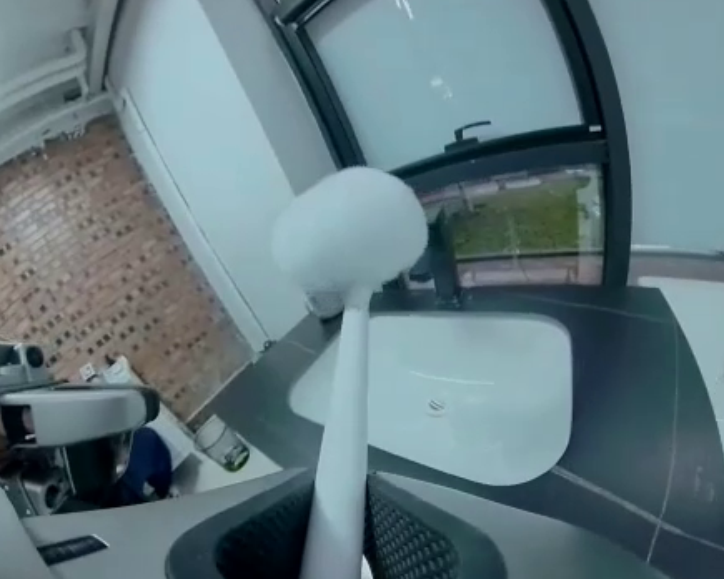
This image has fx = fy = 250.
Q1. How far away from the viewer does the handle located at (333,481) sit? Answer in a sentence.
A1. Relative to the camera, the handle located at (333,481) sits at a depth of 0.08 metres.

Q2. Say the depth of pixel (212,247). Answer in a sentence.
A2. Measured from the camera, pixel (212,247) is 2.02 metres away.

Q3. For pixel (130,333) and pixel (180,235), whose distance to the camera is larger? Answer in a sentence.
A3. As for pixel (130,333) and pixel (180,235), the farther away is pixel (180,235).

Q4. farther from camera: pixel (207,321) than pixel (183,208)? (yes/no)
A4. yes

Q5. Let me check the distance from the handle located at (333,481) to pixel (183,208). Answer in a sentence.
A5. The Euclidean distance from the handle located at (333,481) to pixel (183,208) measures 2.60 metres.

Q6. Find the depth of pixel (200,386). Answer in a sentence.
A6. The camera is separated from pixel (200,386) by 2.31 metres.

